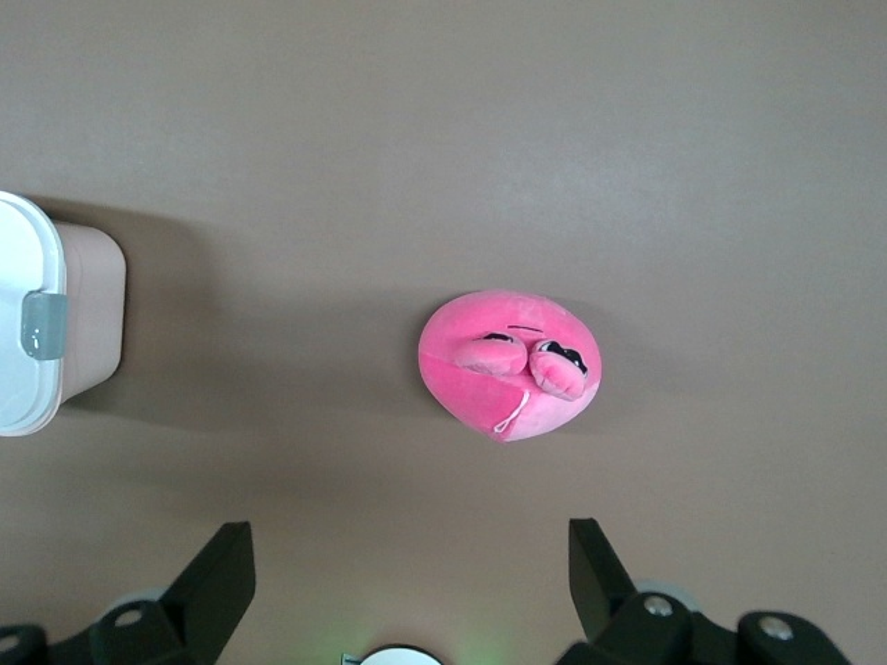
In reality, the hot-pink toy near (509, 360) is 7.0 inches wide.
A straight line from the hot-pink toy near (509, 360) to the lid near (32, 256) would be 18.1 inches long.
